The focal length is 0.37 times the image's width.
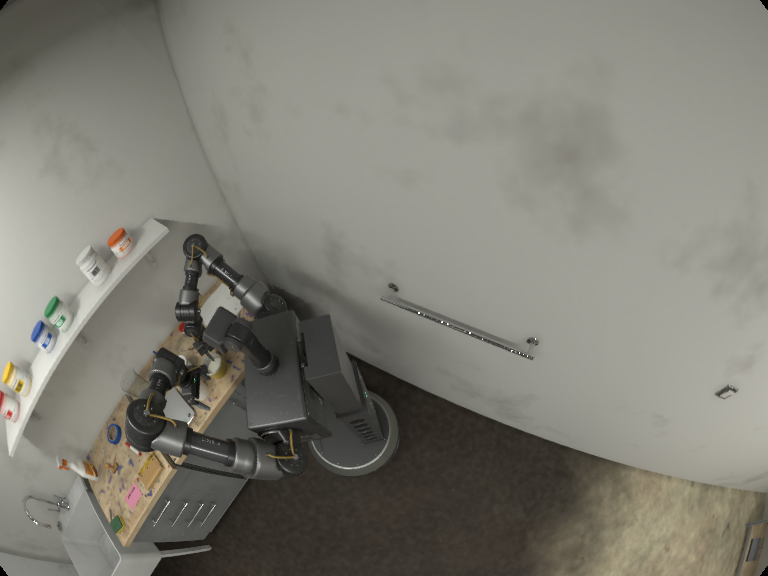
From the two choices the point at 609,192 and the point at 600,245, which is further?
the point at 600,245

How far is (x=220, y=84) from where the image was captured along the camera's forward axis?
2.401 ft

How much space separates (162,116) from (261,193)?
2.059 ft

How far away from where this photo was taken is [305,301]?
5.790 feet

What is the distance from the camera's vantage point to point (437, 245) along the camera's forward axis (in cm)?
84.3

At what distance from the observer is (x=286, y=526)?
4.234 ft

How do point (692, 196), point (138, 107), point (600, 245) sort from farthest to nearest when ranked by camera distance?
point (138, 107), point (600, 245), point (692, 196)

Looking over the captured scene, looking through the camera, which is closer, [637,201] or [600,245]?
[637,201]

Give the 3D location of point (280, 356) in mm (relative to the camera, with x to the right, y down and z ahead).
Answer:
(-294, 194, 758)

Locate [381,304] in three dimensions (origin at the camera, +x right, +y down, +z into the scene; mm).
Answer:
(-11, 74, 1283)

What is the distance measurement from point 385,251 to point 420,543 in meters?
1.667

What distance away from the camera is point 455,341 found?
1191 mm

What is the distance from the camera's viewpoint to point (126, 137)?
28.17 inches

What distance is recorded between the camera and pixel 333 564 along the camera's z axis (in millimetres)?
1129

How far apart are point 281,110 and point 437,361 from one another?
130.5cm

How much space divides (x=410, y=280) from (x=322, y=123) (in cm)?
61.6

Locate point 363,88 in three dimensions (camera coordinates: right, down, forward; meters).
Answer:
(-0.049, -0.478, 0.568)

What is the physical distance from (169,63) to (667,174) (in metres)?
1.709

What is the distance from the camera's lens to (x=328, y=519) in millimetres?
1331

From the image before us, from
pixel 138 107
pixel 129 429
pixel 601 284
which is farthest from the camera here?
pixel 138 107

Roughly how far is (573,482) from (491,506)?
0.596 m

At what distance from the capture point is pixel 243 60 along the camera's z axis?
0.619 meters

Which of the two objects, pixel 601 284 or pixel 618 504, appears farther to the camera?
pixel 618 504
